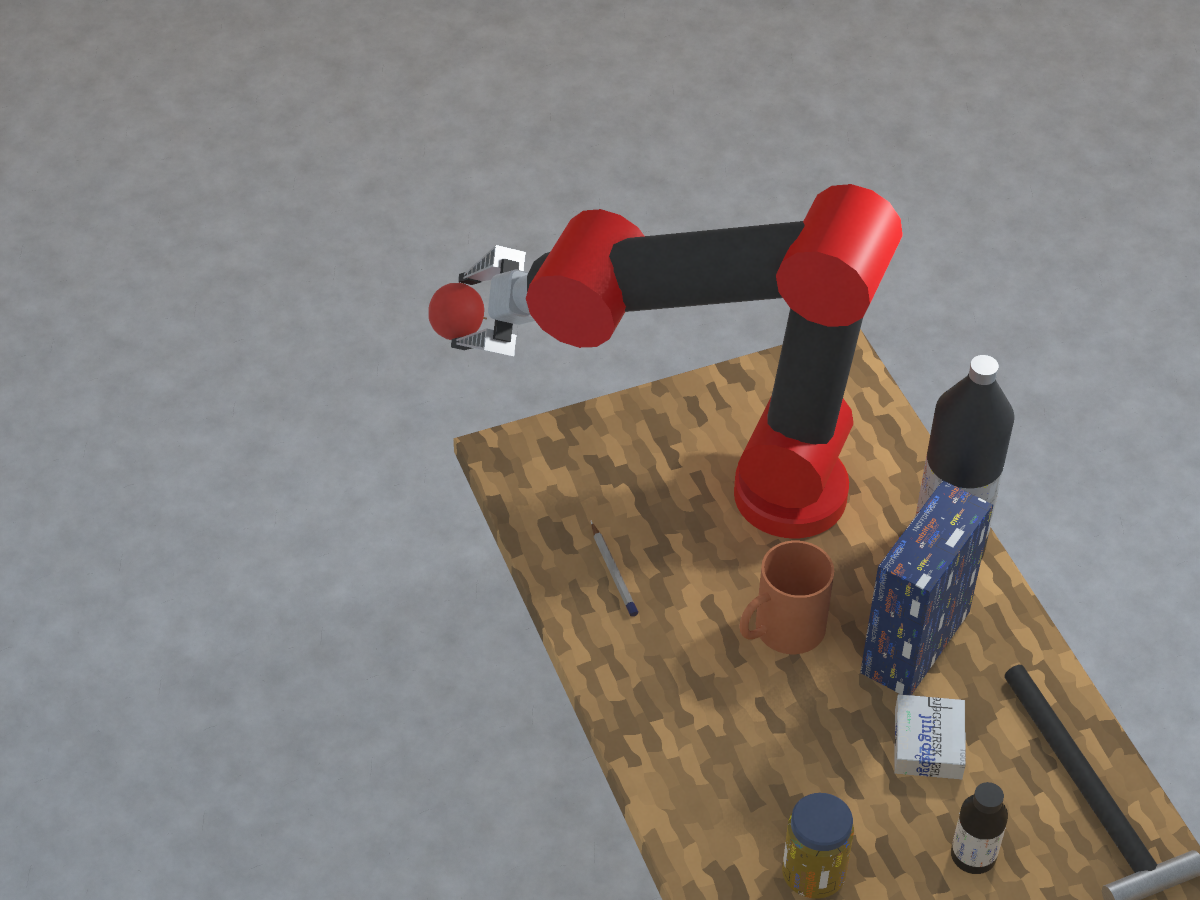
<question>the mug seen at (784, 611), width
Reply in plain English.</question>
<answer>The mug seen at (784, 611) measures 0.08 meters across.</answer>
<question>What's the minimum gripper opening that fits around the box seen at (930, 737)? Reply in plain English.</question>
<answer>In reality, the box seen at (930, 737) is 0.08 meters wide.</answer>
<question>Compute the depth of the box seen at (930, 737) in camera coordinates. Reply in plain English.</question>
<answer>The box seen at (930, 737) appears at a camera distance of 2.42 meters.</answer>
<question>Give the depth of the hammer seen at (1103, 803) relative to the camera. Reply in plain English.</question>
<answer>In camera coordinates, the hammer seen at (1103, 803) has a depth of 2.37 meters.</answer>
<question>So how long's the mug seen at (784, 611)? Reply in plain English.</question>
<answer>The object referred to as the mug seen at (784, 611) is roughly 0.13 meters long.</answer>
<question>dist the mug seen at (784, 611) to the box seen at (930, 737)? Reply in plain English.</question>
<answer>A straight line from the mug seen at (784, 611) to the box seen at (930, 737) would be 0.21 meters long.</answer>
